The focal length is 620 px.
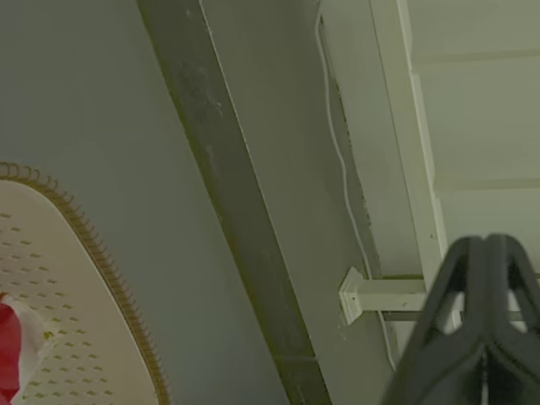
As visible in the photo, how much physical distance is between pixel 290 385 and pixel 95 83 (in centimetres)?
54.2

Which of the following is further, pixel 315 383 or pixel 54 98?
pixel 315 383

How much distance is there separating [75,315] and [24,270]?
4.9 cm

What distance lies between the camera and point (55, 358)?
55.3cm

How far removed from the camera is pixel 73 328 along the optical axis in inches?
20.82

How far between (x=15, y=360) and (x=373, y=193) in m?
0.73

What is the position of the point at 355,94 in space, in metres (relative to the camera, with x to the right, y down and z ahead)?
(0.144, -0.187, 1.056)

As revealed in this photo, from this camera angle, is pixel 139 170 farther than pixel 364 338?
No

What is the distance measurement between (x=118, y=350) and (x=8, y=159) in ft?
0.64

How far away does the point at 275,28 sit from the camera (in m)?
0.86

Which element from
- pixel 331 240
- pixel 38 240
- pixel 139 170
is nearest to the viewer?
pixel 38 240

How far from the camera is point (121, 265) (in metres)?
0.70

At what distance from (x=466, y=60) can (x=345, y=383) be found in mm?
569

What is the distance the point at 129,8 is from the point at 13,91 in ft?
0.60

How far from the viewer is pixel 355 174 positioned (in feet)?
3.62

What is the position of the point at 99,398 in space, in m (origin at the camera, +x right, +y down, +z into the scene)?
(-0.135, 0.161, 0.552)

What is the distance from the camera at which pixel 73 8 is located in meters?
0.67

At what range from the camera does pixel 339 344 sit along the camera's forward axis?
1.01 meters

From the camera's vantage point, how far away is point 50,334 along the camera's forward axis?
1.748 feet

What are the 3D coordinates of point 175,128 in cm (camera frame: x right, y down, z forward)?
(-10.6, -8.9, 79.0)

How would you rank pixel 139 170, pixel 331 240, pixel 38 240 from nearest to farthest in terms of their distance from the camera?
pixel 38 240 → pixel 139 170 → pixel 331 240

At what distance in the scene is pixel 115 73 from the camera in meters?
0.71
